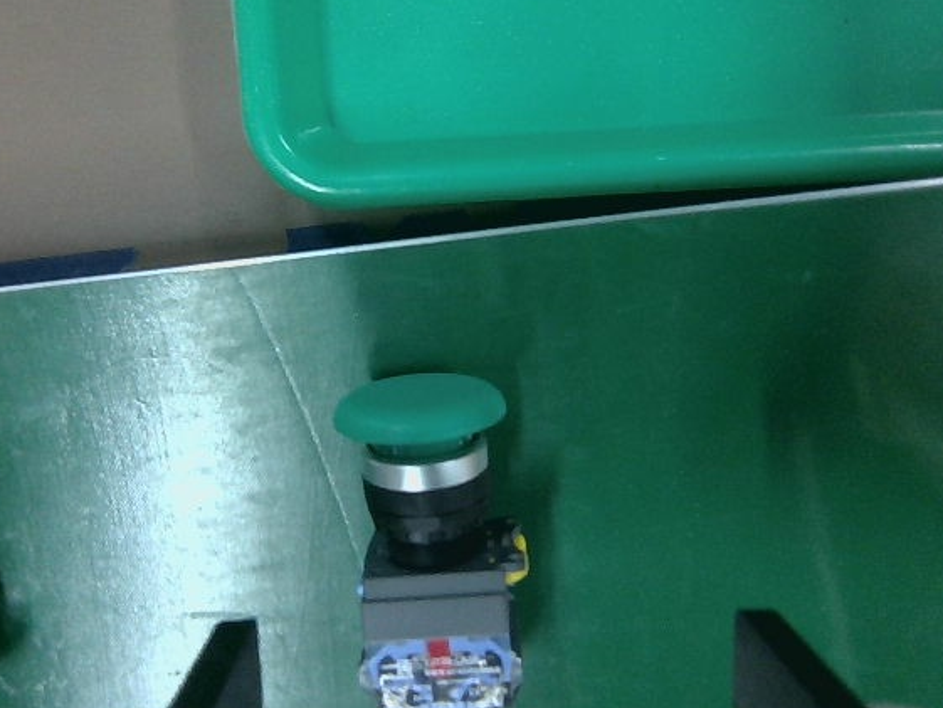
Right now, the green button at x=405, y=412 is 5 centimetres from the gripper tips.
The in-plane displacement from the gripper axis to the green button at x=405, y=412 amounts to 2 centimetres to the left and 4 centimetres up.
